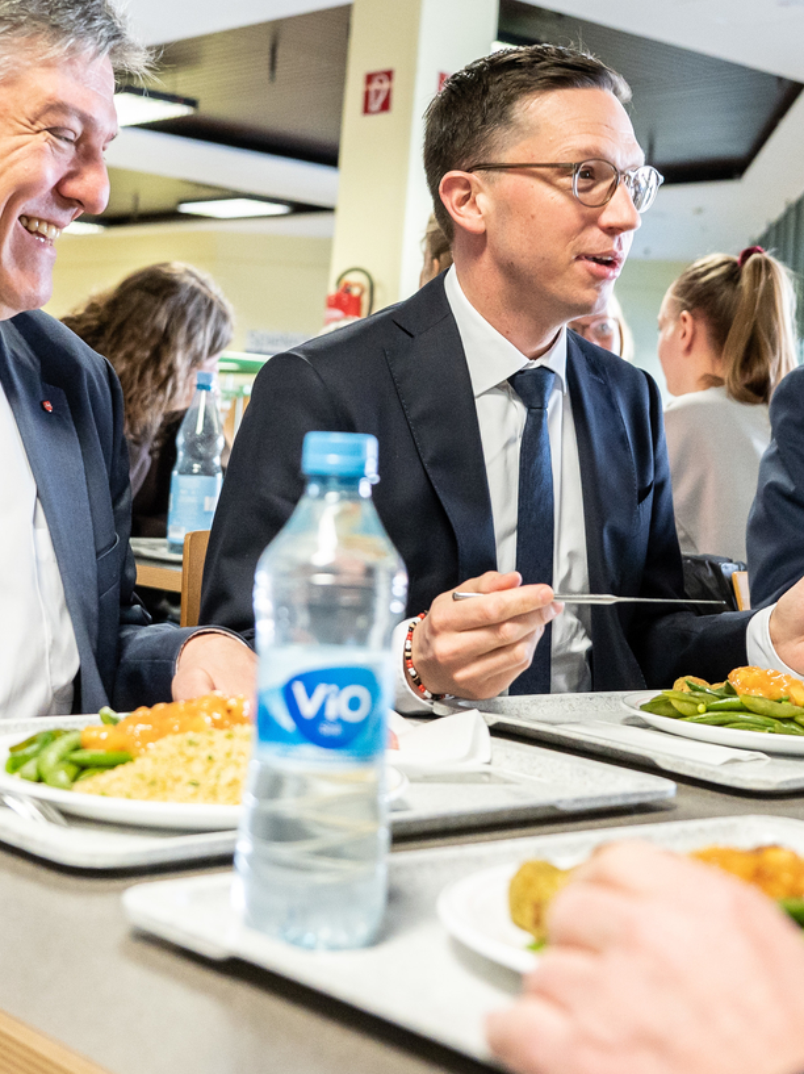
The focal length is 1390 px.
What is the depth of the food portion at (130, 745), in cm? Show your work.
Endpoints: (11, 748), (249, 761)
Actual size ≈ 16.5 cm
Size in pixels = √((249 - 11)² + (761 - 748)²) = 238 px
Distance from the camera = focal length · actual size / size in pixels = 1390 · 16.5 / 238 = 96.4 cm
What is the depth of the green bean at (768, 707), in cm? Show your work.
Endpoints: (738, 696), (803, 711)
Actual size ≈ 6.7 cm
Size in pixels = √((803 - 738)² + (711 - 696)²) = 67 px
Distance from the camera = focal length · actual size / size in pixels = 1390 · 6.7 / 67 = 139.0 cm
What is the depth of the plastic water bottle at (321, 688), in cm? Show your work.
Endpoints: (340, 433), (305, 947)
Actual size ≈ 25.6 cm
Size in pixels = √((340 - 305)² + (947 - 433)²) = 515 px
Distance from the camera = focal length · actual size / size in pixels = 1390 · 25.6 / 515 = 69.1 cm
